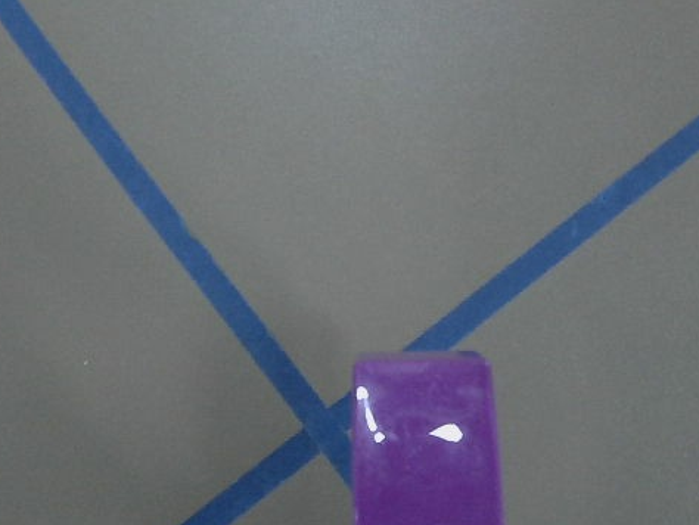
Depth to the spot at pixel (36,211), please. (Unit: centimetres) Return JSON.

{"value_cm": 25.2}

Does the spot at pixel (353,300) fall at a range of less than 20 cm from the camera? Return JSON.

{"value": false}

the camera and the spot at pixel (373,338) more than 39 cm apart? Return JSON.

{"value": false}

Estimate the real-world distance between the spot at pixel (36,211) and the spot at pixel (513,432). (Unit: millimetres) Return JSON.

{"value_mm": 186}

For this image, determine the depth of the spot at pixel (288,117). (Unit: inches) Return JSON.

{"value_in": 9.9}

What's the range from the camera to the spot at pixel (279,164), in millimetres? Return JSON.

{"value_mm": 249}

